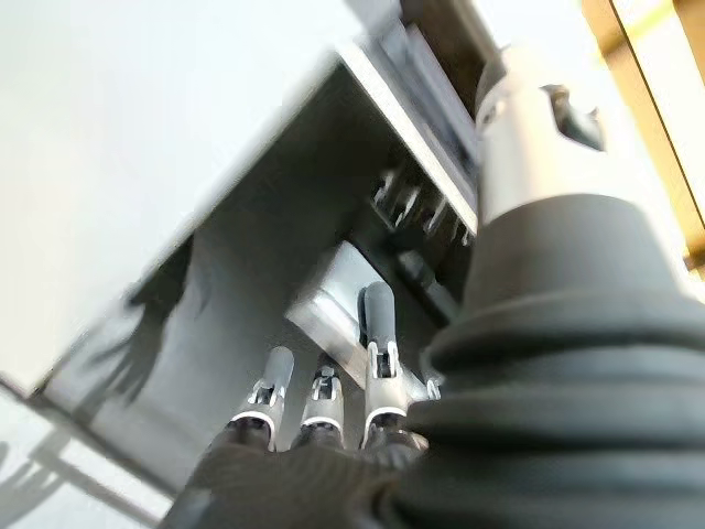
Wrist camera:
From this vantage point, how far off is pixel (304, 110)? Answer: Roughly 283 millimeters.
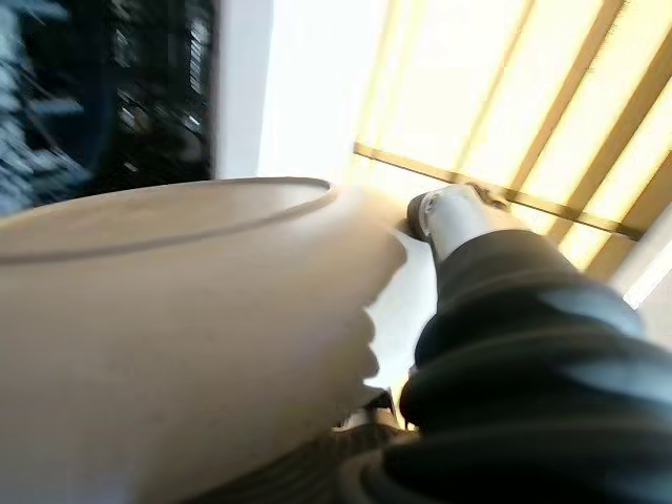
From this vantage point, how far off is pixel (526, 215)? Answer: Roughly 842 millimeters.
